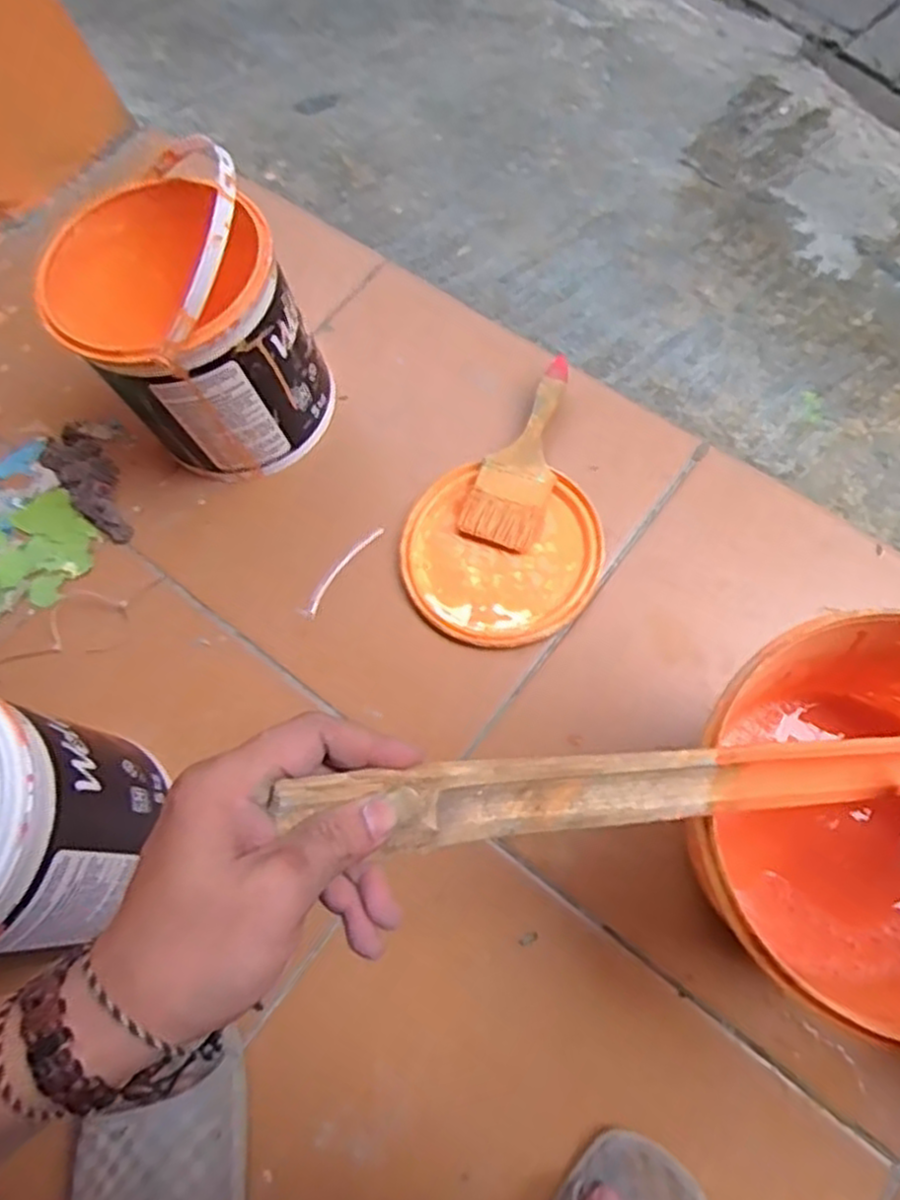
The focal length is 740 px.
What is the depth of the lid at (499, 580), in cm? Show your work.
Edge pixels: (398, 556), (604, 556)
Actual span across the view ≈ 17.9 cm
Span in pixels = 604 − 398 = 206 px
Depth = focal length × actual span / span in pixels = 740 × 17.9 / 206 = 64.3 cm
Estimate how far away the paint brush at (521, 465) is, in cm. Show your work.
Edge pixels: (559, 354), (493, 546)
Actual span across the view ≈ 18.2 cm
Span in pixels = √((559 − 493)² + (546 − 354)²) = 203 px
Depth = focal length × actual span / span in pixels = 740 × 18.2 / 203 = 66.3 cm
